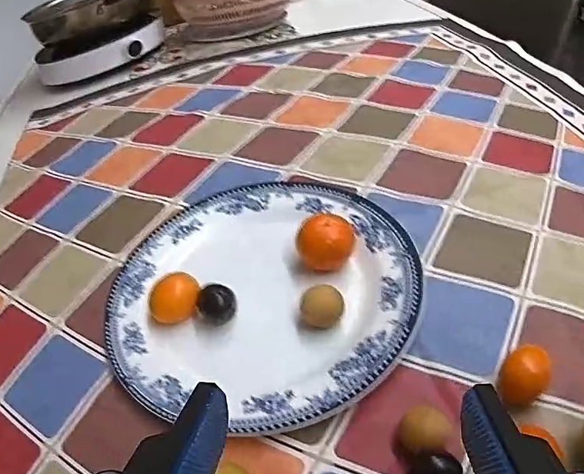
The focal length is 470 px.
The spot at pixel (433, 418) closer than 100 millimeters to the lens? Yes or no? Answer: no
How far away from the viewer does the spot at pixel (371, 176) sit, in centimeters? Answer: 40.4 centimeters
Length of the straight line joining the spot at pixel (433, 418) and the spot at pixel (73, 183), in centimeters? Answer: 42.9 centimeters
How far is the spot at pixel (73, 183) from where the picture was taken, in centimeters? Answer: 47.4 centimeters
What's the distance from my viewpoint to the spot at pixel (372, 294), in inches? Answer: 11.7 inches
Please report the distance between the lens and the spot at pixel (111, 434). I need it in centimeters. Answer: 25.1 centimeters
